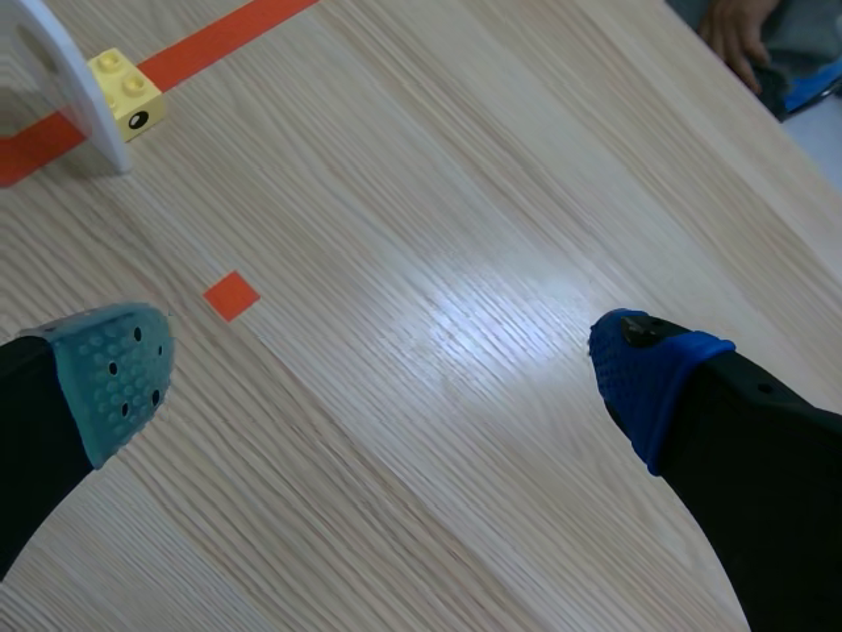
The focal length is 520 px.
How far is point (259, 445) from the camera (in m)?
0.24
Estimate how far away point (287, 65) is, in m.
0.29
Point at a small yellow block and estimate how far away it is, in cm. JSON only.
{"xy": [133, 98], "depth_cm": 24.3}
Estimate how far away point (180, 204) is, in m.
0.26
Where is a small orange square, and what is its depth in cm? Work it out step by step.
Pixel: (232, 295)
Edges: (215, 308), (246, 283)
Span in pixels = √((246 - 215)² + (308 - 283)²) = 40 px
Real span ≈ 1.9 cm
Depth = focal length × real span / span in pixels = 520 × 1.9 / 40 = 24.7 cm
